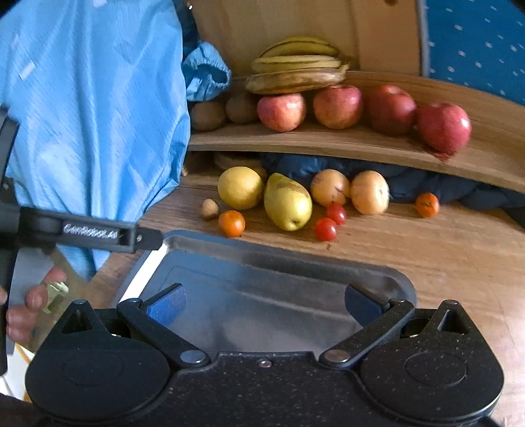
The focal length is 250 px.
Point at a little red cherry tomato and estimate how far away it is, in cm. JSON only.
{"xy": [325, 232], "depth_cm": 25.9}
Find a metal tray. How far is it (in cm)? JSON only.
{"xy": [254, 297], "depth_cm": 23.7}
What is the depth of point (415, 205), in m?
0.261
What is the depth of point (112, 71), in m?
0.259
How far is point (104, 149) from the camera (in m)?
0.294
